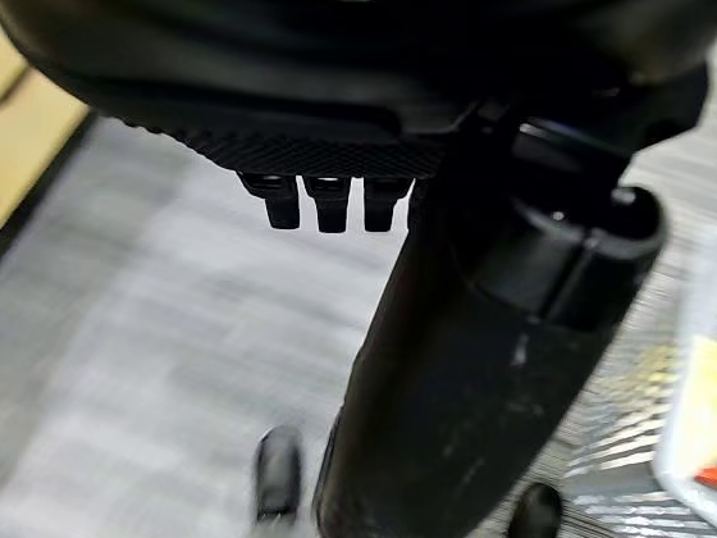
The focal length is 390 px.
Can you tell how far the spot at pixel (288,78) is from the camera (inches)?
About 2.0 inches from the camera.
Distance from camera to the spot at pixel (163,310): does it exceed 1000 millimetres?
No
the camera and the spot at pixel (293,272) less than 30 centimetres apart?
No
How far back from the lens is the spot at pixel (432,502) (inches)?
2.8 inches, roughly.
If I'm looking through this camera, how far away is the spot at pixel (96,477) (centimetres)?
It's 55.9 centimetres away.
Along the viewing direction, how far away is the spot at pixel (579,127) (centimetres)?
The spot at pixel (579,127) sits about 5.2 centimetres away.
